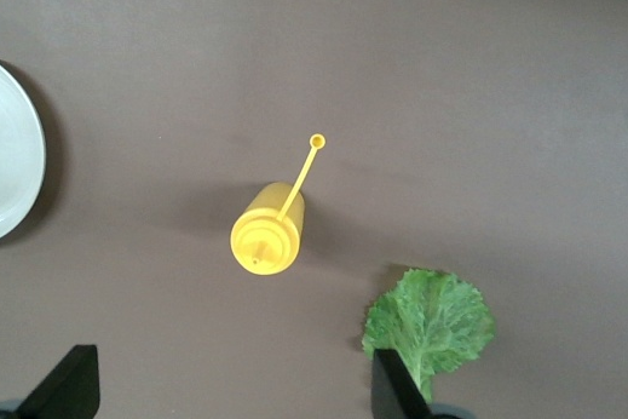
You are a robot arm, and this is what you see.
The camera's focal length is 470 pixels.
TCP to the green lettuce leaf along tool axis ... 267 millimeters.
the green lettuce leaf left/right of gripper ... Right.
